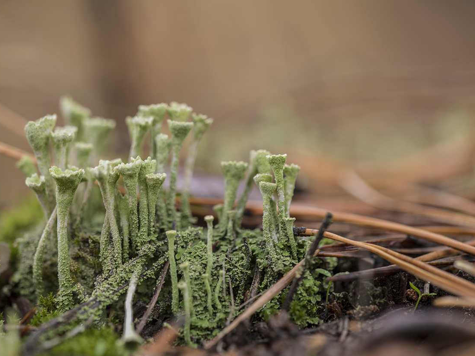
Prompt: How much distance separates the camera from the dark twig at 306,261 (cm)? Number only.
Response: 5.7

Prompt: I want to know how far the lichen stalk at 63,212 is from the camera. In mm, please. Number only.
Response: 60

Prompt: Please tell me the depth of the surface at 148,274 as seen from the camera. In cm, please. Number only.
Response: 6.1

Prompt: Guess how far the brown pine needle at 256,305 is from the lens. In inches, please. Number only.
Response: 2.2

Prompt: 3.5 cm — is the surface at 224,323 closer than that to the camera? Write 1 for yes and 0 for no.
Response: 0

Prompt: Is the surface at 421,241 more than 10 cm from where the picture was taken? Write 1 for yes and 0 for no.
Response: 0

